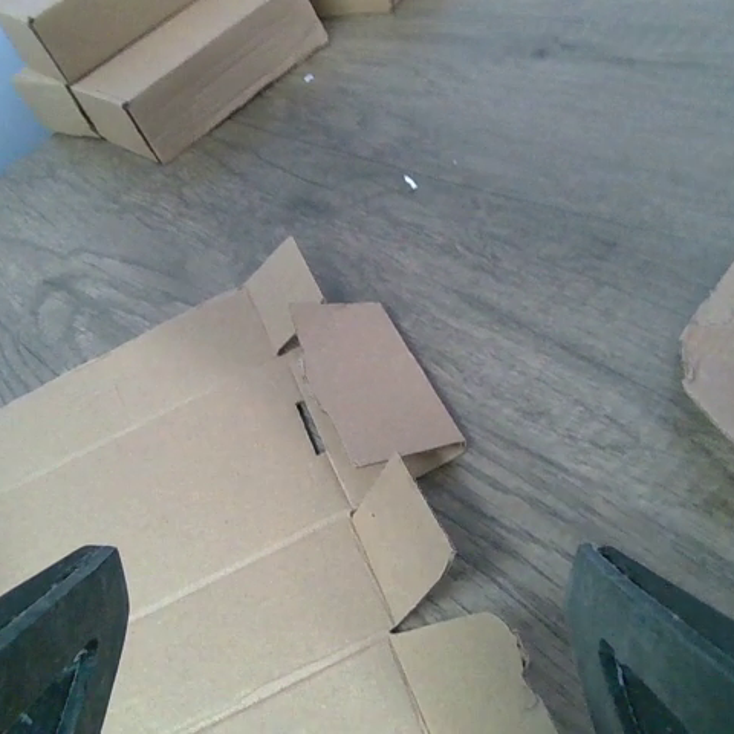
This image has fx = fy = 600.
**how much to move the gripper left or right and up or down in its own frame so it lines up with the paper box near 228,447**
Left by 0.053 m; down by 0.078 m.

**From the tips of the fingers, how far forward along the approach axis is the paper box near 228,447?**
Around 0.160 m.

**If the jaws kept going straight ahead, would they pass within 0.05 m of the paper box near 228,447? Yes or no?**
No.

